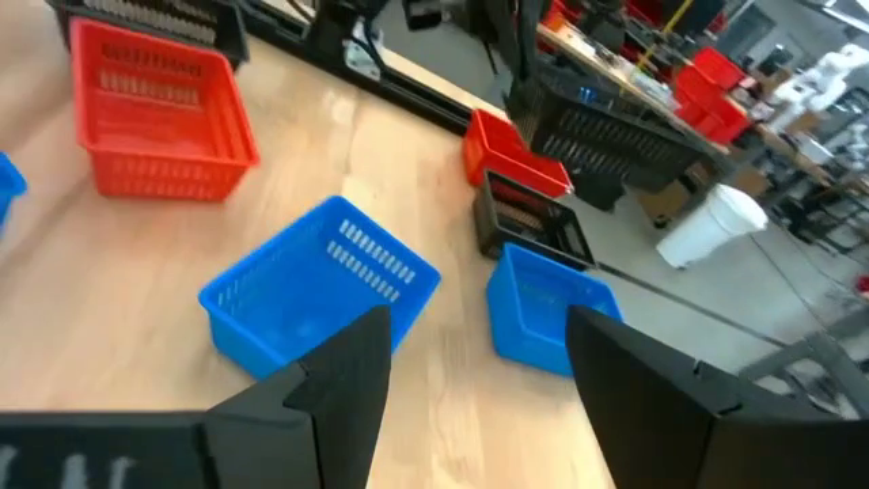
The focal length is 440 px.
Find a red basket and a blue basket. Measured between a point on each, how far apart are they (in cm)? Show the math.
Red basket: pixel (164, 128), depth ≈ 38.8 cm
Blue basket: pixel (333, 269), depth ≈ 38.3 cm
Offset across the image ≈ 19.7 cm
Depth offset = 38.8 - 38.3 = 0.5 cm
Total distance = √(offset across the image² + depth offset²) = √(19.7² + 0.5²) = 19.7 cm
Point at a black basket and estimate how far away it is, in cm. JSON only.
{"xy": [200, 22], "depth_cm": 47.4}
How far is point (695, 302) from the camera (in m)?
2.848
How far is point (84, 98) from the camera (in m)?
0.304
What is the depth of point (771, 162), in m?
3.063
